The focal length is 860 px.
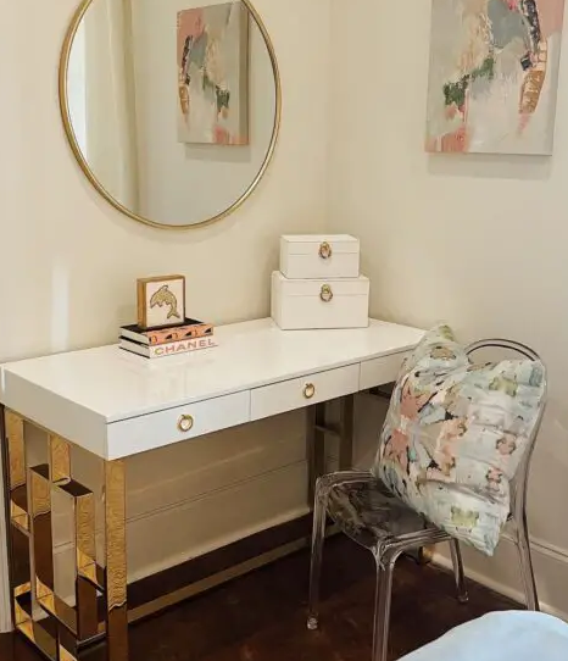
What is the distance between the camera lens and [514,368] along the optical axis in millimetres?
2074

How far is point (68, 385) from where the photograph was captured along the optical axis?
207 cm

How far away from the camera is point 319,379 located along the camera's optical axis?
2319 mm

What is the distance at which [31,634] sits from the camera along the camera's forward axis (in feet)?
7.73

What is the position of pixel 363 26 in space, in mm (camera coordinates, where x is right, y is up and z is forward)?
(256, 975, 2786)

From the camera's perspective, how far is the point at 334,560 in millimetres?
2879

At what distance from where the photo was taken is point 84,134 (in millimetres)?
2321

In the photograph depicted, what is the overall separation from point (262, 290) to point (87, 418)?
3.48ft

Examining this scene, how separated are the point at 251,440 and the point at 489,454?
1.06 m

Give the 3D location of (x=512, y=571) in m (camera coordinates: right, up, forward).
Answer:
(0.70, -0.74, 2.62)

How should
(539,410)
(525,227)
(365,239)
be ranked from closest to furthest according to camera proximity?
(539,410), (525,227), (365,239)

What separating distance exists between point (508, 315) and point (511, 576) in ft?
2.65

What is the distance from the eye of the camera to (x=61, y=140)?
2292 millimetres

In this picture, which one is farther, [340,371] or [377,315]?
[377,315]

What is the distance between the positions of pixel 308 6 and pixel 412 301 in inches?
39.8

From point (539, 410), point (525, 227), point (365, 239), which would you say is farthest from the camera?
point (365, 239)

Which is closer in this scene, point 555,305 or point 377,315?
point 555,305

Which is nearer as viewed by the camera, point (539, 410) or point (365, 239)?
point (539, 410)

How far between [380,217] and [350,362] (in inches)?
25.8

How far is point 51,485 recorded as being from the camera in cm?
222

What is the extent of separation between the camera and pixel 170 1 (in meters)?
2.44

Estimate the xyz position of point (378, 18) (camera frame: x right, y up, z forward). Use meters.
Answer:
(0.30, 0.98, 2.74)

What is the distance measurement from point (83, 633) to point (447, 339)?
1.22m
